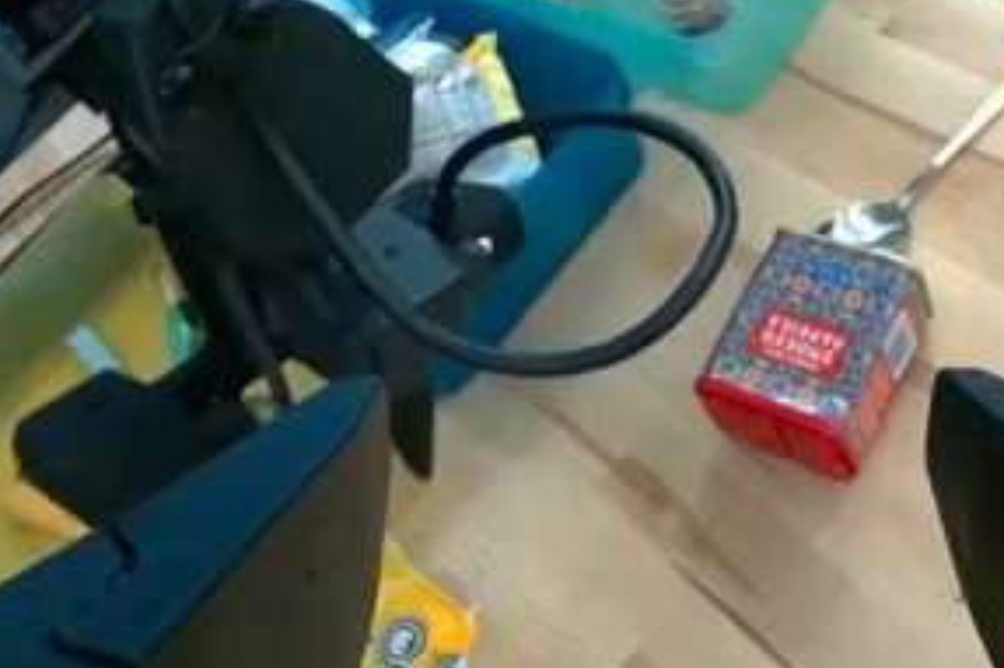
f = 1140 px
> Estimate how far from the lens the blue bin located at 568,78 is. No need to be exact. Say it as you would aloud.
Fifty-seven centimetres
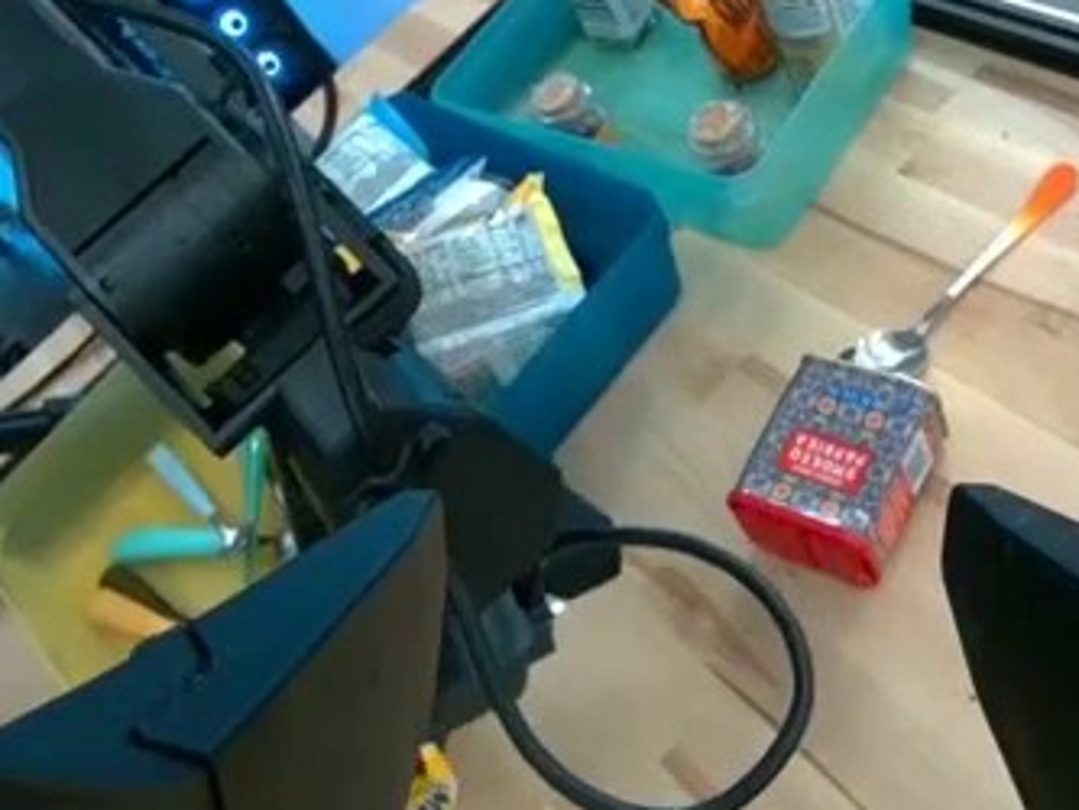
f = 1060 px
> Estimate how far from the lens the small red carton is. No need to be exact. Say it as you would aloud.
Forty-five centimetres
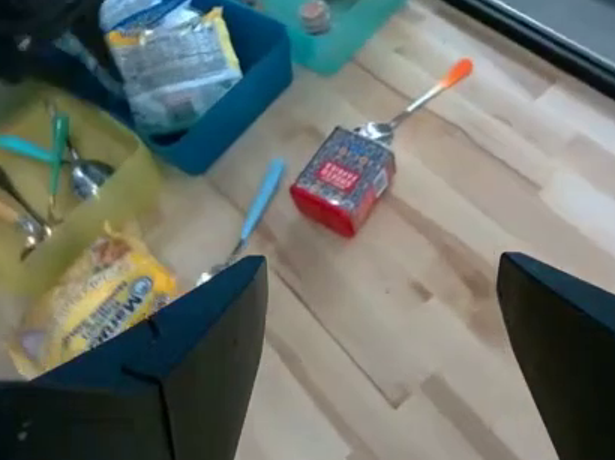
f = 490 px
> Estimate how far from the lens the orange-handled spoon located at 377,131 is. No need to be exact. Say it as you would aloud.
Fifty centimetres
